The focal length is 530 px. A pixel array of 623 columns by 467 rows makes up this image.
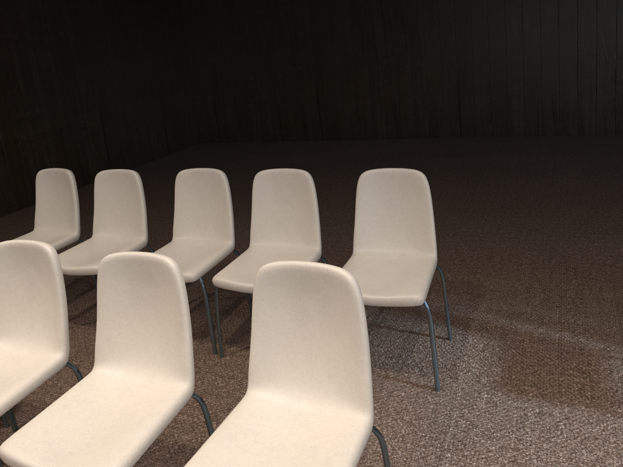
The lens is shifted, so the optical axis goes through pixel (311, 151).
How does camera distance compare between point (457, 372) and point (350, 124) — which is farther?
point (350, 124)

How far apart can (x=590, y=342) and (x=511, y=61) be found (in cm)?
514

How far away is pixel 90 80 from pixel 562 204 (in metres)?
5.94

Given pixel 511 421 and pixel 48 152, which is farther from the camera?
pixel 48 152

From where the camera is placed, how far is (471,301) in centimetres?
310

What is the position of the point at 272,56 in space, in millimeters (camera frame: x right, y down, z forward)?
(-623, -1509, 8469)

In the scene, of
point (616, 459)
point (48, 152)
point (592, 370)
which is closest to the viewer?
point (616, 459)

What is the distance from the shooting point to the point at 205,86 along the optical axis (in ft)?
29.9

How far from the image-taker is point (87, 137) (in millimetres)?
7131

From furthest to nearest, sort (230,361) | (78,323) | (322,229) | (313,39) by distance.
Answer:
(313,39), (322,229), (78,323), (230,361)

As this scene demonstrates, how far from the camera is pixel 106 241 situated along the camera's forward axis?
3.42 m

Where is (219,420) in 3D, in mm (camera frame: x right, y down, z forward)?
(-400, 1177, 2330)

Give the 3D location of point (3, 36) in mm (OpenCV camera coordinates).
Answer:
(-3497, -1299, 6051)

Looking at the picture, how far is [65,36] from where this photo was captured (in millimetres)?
6826

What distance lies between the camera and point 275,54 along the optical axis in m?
8.44

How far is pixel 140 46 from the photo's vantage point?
8089 millimetres

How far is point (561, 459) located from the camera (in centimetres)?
194

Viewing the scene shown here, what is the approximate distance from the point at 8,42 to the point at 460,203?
528 cm

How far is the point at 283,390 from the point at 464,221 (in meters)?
2.98

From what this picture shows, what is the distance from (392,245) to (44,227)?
249 cm

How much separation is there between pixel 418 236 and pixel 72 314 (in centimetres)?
232

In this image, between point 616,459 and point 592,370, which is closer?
point 616,459

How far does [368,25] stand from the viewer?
774 cm
